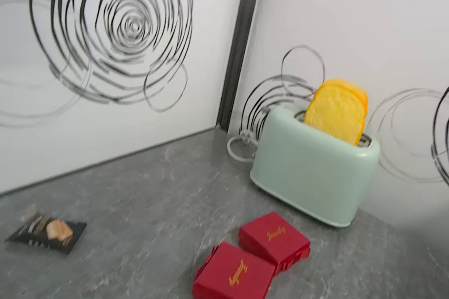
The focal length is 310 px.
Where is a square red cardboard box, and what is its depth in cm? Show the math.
Position in the image: (270, 238)
Opposite edges: (250, 222), (296, 261)
Apparent span = sqrt((296 - 250)^2 + (261 - 222)^2) = 60 px
Real span ≈ 9.0 cm
Distance from the camera = focal length * real span / apparent span = 310 * 9.0 / 60 = 46.5 cm
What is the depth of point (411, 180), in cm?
68.4
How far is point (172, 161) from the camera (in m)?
0.674
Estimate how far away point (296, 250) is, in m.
0.479
